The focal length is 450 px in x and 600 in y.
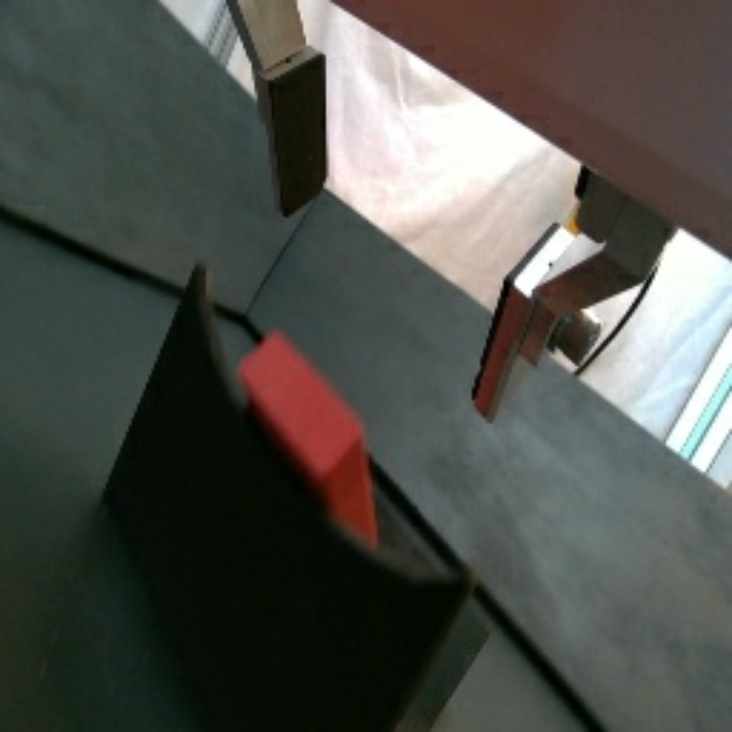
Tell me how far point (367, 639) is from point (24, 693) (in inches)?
3.19

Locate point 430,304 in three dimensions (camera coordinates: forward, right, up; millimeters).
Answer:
(472, 77, 51)

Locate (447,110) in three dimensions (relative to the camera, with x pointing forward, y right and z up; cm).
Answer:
(63.8, 12.9, 27.8)

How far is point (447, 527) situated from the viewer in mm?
333

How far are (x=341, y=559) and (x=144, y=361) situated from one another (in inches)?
8.03

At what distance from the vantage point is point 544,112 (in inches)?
2.85

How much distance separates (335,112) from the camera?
2.393ft

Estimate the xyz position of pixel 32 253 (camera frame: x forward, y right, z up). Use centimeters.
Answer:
(28.3, -20.8, 5.6)

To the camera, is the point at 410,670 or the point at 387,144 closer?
the point at 410,670

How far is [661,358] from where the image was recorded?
472 mm

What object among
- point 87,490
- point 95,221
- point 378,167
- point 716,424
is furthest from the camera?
point 378,167

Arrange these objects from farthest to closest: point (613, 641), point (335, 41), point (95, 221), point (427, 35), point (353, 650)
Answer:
point (335, 41) > point (95, 221) > point (613, 641) > point (353, 650) > point (427, 35)

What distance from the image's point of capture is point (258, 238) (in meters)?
0.493

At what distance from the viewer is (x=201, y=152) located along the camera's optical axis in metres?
0.434

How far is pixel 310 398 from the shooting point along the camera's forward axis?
0.125 meters

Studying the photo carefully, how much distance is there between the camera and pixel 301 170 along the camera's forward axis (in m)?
0.151

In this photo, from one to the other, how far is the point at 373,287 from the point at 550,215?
234 mm

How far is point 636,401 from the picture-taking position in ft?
1.568

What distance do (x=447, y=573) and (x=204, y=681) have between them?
0.080 m

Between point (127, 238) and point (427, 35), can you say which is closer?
point (427, 35)

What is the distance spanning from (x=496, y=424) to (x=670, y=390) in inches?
8.70

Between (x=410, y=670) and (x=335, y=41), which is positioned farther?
(x=335, y=41)

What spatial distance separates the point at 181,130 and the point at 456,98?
15.64 inches
